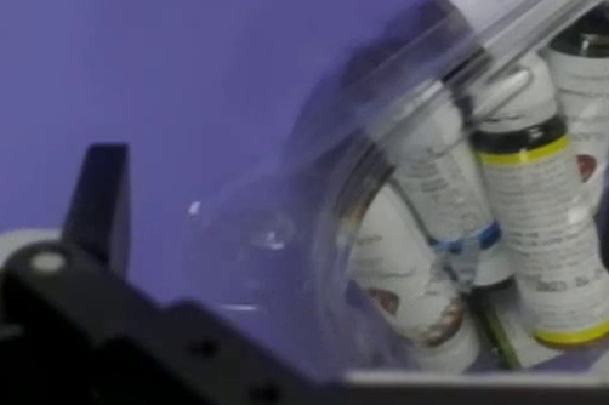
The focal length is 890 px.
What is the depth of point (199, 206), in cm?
25.6
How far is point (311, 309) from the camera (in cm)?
27.7
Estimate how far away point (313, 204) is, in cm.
26.4
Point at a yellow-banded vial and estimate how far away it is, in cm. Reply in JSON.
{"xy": [522, 141], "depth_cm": 23.2}
